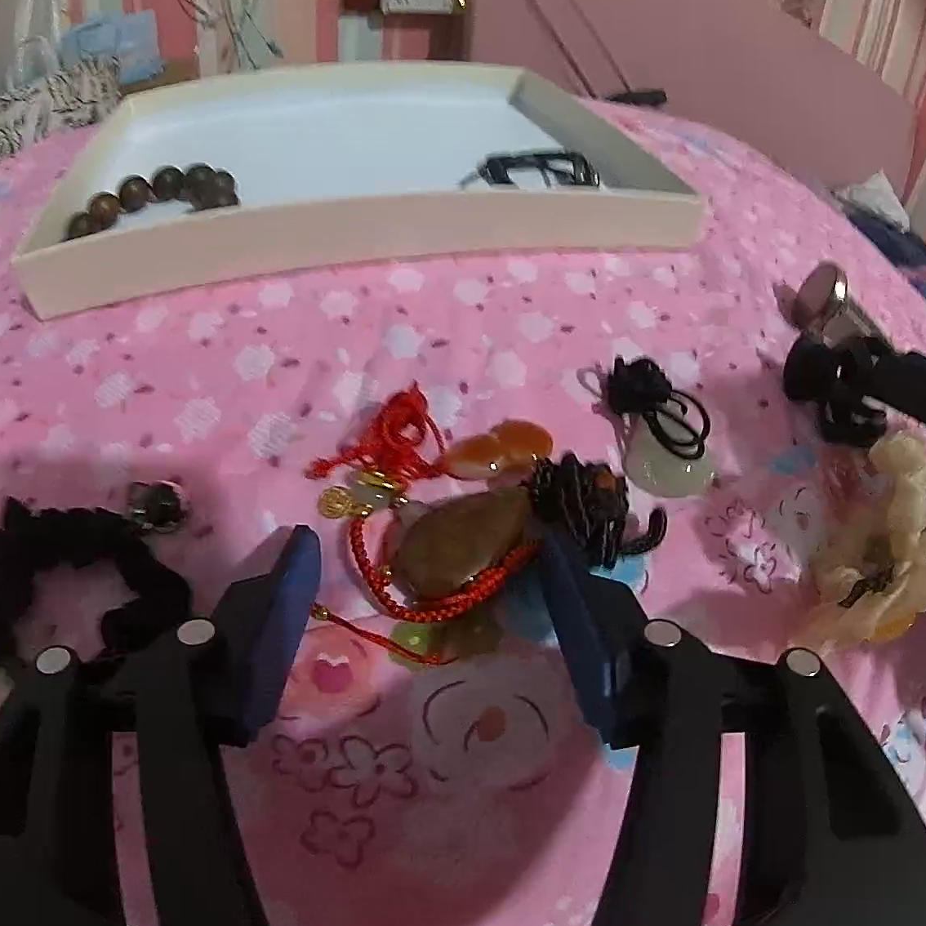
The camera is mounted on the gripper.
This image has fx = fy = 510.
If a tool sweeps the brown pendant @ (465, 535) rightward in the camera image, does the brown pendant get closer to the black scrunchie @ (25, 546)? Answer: No.
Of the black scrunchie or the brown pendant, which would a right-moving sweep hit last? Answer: The brown pendant.
